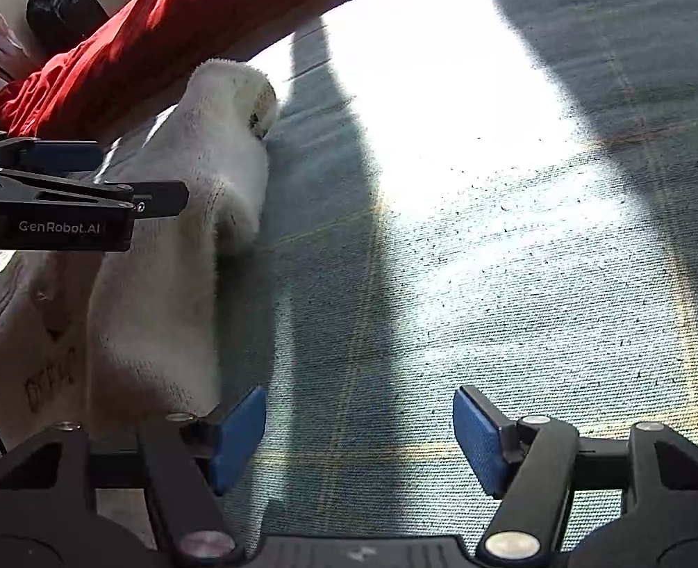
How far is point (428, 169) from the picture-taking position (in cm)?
30.5

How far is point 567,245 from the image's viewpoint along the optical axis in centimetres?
22.3

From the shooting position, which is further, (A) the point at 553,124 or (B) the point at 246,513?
(A) the point at 553,124

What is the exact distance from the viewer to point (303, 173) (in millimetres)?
385

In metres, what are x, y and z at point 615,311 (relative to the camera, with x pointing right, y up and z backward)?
(0.109, -0.012, -0.193)

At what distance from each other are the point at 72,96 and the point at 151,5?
25.1 cm

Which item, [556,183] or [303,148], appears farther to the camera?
[303,148]

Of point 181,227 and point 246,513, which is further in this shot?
point 181,227

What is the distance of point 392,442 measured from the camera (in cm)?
21.8

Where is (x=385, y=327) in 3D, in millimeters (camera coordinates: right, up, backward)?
(18, -22, -259)

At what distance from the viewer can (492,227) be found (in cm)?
25.6

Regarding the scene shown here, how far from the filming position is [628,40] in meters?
0.277

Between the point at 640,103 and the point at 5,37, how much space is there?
6.281 ft

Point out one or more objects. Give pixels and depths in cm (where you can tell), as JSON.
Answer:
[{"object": "bed", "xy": [588, 250], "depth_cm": 21.4}, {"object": "garment", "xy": [185, 215]}]

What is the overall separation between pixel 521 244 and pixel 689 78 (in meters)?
0.150

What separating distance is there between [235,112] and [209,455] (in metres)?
0.349

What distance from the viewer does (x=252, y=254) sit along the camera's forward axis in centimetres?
36.0

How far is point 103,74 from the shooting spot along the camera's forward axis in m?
0.861
